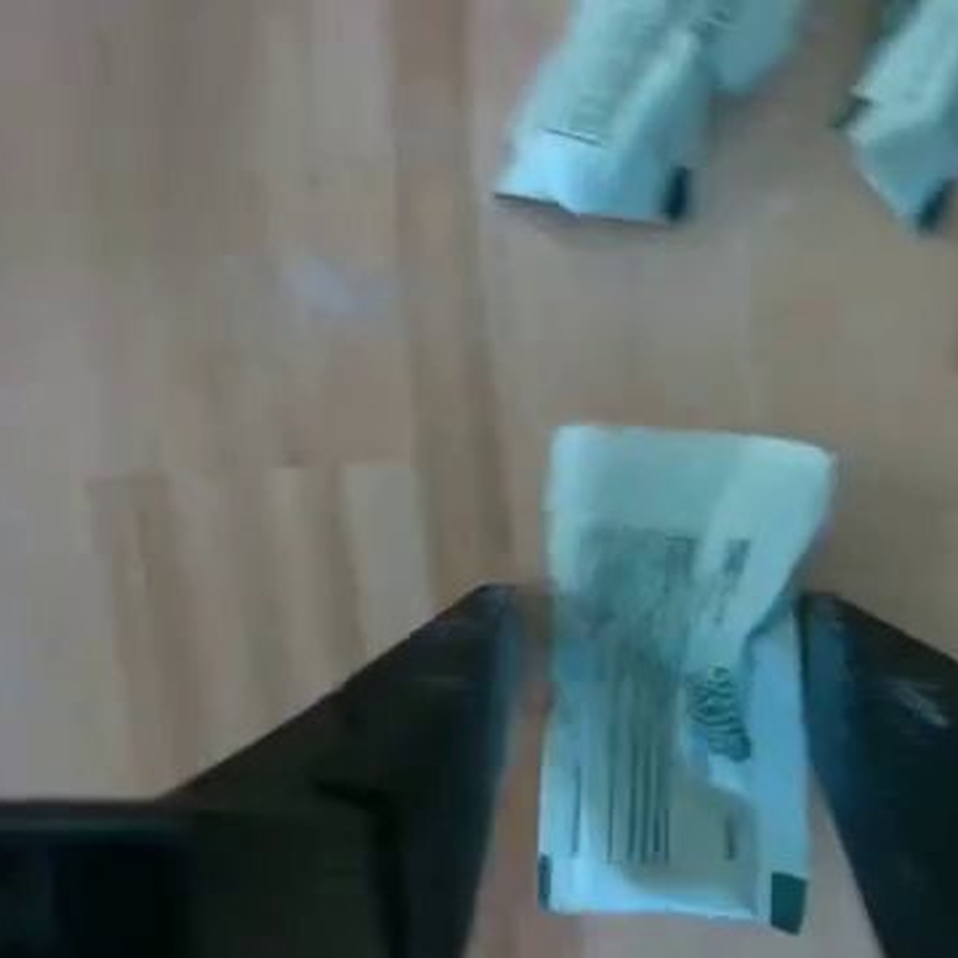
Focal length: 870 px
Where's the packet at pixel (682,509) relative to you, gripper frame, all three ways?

0.001 metres to the right; 0.019 metres up; 0.004 metres back

